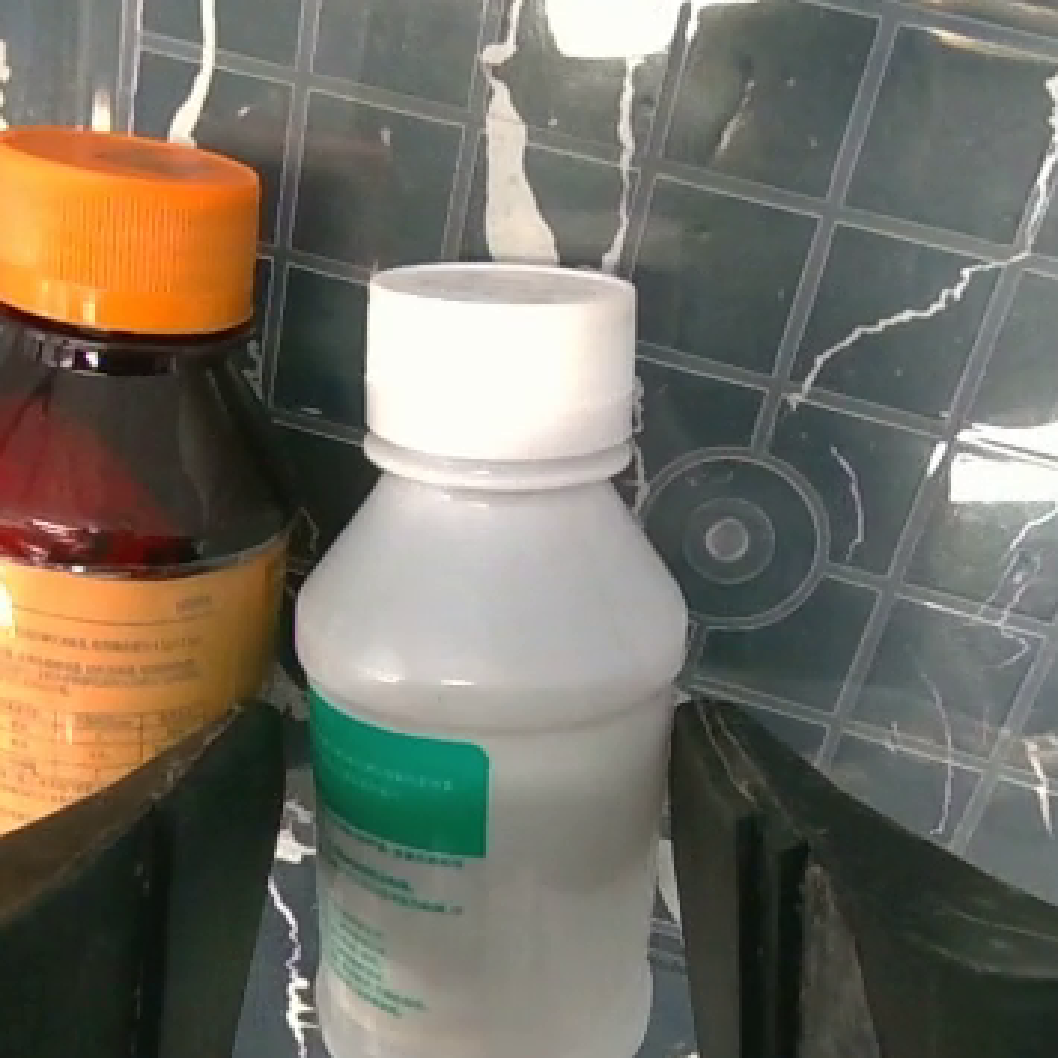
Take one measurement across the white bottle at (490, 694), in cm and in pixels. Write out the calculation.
Actual span ≈ 4.0 cm
Endpoints: (311, 694), (672, 694)
Apparent span = 672 - 311 = 361 px
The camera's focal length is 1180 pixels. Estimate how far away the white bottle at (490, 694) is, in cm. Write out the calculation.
Distance from the camera = focal length · actual span / apparent span = 1180 · 4.0 / 361 = 13.1 cm
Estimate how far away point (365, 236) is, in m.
0.15
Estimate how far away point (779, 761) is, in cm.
11.6
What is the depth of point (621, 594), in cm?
12.6
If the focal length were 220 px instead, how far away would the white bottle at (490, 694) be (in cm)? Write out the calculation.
Distance from the camera = focal length · actual span / apparent span = 220 · 4.0 / 361 = 2.4 cm
